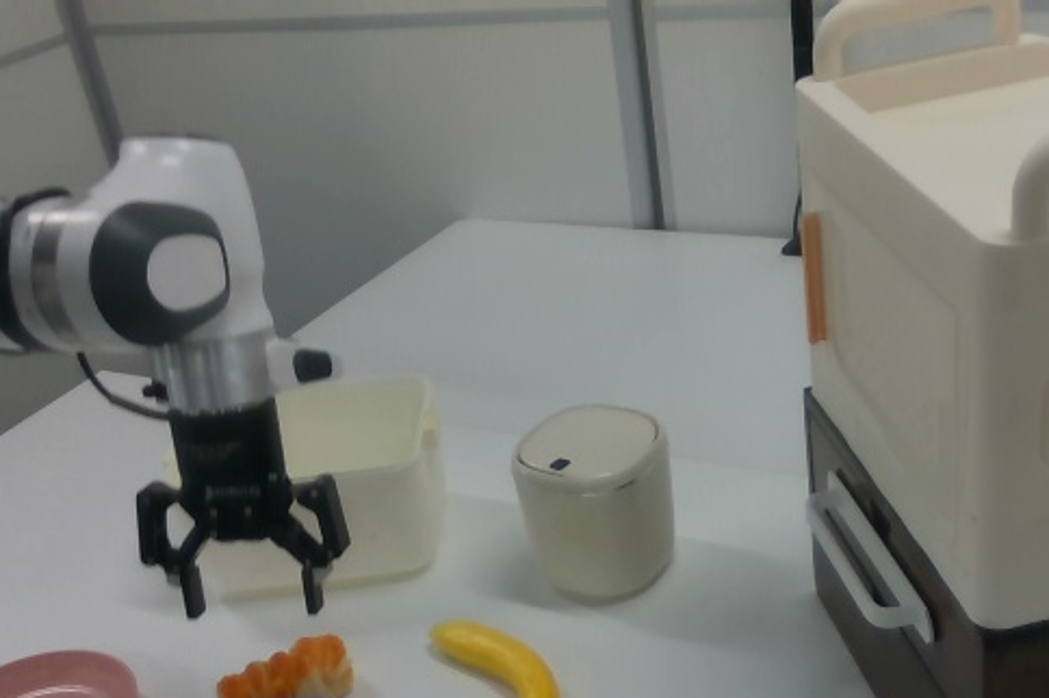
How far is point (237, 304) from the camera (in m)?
0.902
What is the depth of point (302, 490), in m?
0.964
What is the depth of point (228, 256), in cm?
88.6
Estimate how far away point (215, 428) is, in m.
0.919
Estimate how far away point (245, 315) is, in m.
0.908
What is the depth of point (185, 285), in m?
0.828
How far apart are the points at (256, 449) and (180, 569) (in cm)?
12.0
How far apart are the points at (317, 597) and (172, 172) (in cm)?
32.1
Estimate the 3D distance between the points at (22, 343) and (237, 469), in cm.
16.2
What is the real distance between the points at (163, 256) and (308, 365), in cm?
16.3
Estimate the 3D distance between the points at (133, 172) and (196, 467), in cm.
20.6
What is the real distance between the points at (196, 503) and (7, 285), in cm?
21.6
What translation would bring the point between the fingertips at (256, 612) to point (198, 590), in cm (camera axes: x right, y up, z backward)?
-4.5, 1.7, 0.0
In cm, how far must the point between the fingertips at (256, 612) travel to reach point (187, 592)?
5.3
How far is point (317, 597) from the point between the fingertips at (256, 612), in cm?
5.3
